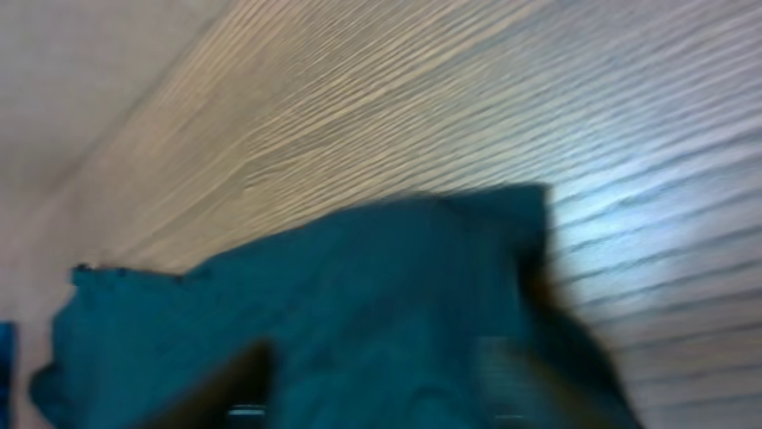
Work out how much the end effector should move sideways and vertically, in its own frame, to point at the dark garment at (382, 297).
0.2 cm to the right, 5.6 cm down
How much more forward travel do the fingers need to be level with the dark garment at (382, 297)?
~9.8 cm
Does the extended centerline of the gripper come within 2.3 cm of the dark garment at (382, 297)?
no
